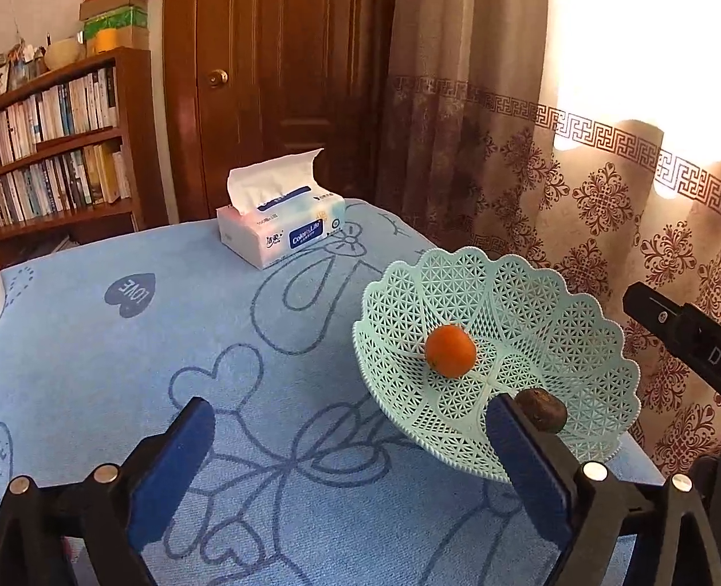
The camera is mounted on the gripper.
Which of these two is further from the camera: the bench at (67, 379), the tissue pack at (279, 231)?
the tissue pack
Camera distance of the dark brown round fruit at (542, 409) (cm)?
roughly 20.4 cm
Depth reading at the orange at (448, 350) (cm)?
roughly 24.2 cm
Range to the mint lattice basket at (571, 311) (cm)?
roughly 27.3 cm
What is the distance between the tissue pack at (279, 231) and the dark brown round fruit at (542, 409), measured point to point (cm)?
roughly 29.4 cm
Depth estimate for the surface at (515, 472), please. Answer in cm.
roughly 8.5 cm
